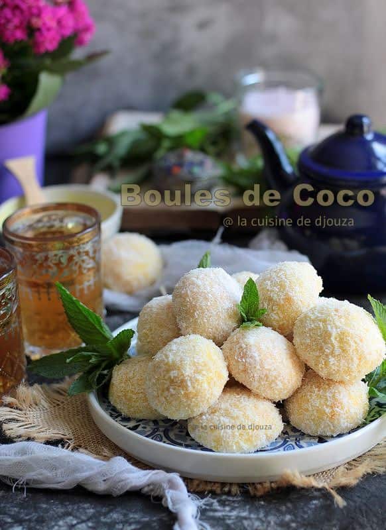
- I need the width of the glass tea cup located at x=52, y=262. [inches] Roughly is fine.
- 2 inches
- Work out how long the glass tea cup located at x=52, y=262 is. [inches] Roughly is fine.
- 3 inches
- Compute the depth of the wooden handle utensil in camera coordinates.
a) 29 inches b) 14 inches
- a
